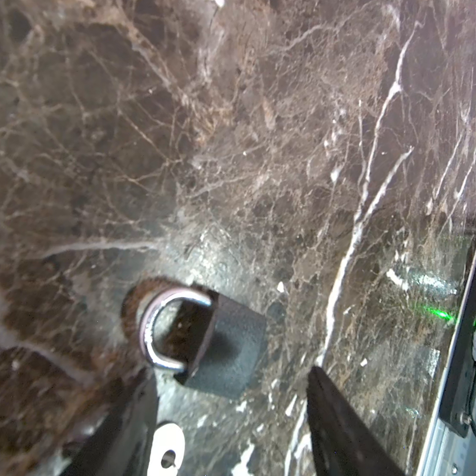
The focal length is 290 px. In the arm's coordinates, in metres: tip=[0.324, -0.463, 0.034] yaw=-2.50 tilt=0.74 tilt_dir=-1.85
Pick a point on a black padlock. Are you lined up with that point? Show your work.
Black padlock: pixel (217, 349)
Going straight down, the gripper lands at: (208, 369)
Gap right in the image ≈ 0.003 m
Gap up in the image ≈ 0.005 m
Image right, in the arm's axes = (cos(yaw), sin(yaw)) = (cos(-2.50), sin(-2.50)) = (-0.801, -0.598)
Image up, in the arm's axes = (-sin(yaw), cos(yaw)) = (0.598, -0.801)
Move = gap right · image right + gap up · image up = 0.003 · (-0.801, -0.598) + 0.005 · (0.598, -0.801) = (0.001, -0.006) m
Goal = tip + move = (0.324, -0.463) + (0.001, -0.006) = (0.325, -0.469) m
Distance to move = √(0.001² + (-0.006)²) = 0.006 m
Lined up (within 0.02 m)? 0.006 < 0.02, so yes
